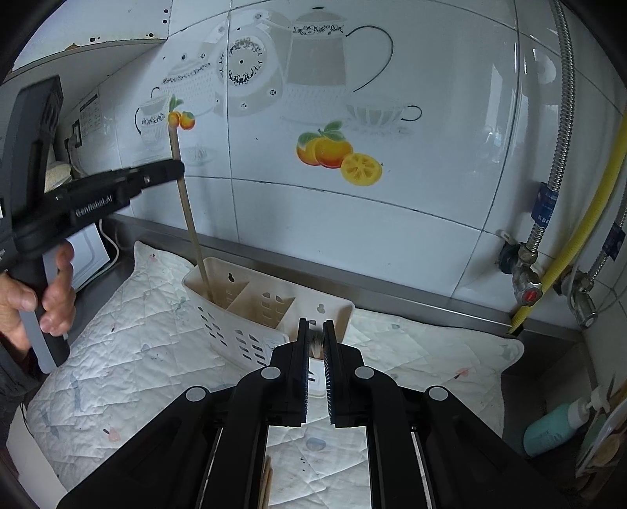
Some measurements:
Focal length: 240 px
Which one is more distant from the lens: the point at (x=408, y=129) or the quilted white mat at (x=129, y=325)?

the quilted white mat at (x=129, y=325)

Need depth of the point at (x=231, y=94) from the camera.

23.2cm

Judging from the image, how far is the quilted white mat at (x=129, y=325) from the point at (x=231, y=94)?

42.5cm

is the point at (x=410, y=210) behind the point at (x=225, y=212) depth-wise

no

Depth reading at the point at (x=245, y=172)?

29.6cm

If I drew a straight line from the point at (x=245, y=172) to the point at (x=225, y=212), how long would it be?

8.2cm

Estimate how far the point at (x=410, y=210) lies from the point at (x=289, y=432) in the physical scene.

30.7cm

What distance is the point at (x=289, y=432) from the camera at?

25.2cm

